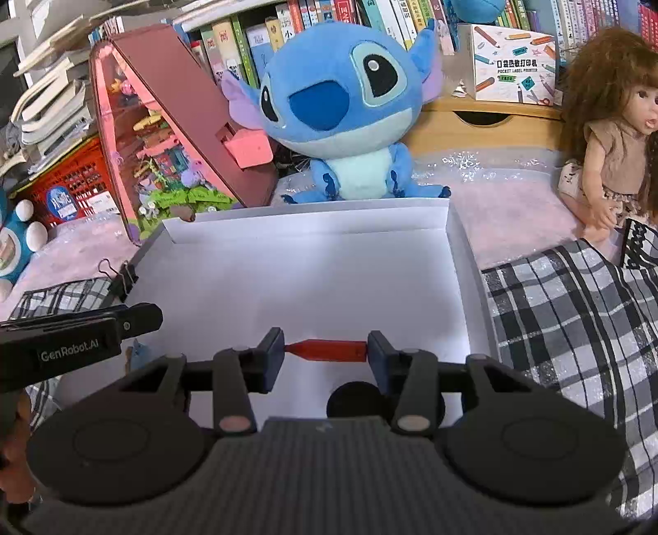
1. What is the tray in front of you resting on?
It is resting on a surface covered with checked cloth.
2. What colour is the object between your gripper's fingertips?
The object between my fingertips is red.
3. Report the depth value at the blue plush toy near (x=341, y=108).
8.1 inches
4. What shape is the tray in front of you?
Rectangular, with low sides
